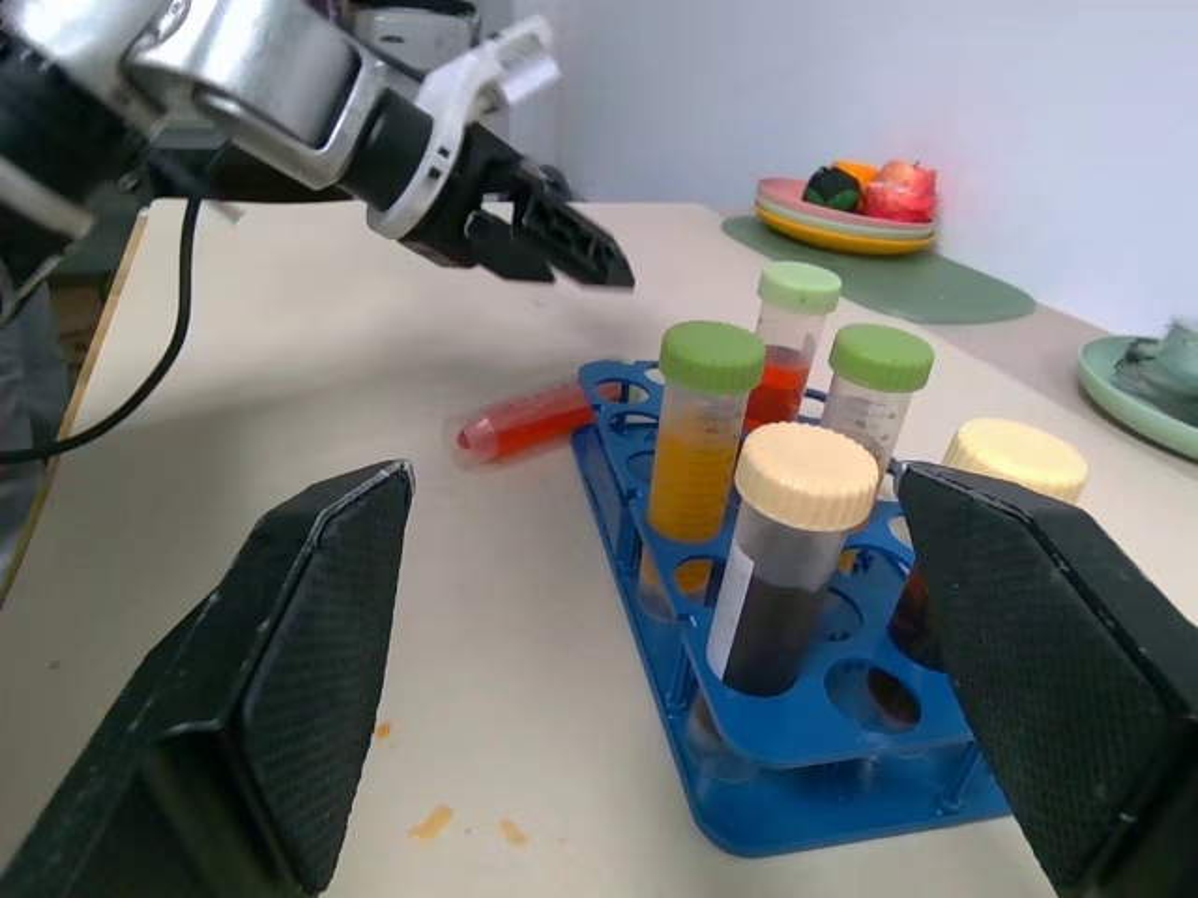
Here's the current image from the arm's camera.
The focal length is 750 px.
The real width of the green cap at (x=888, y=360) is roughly 33 millimeters.
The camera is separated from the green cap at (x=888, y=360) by 251 millimeters.
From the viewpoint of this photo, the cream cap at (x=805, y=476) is 178 millimeters away.
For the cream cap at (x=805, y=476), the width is 32 millimeters.
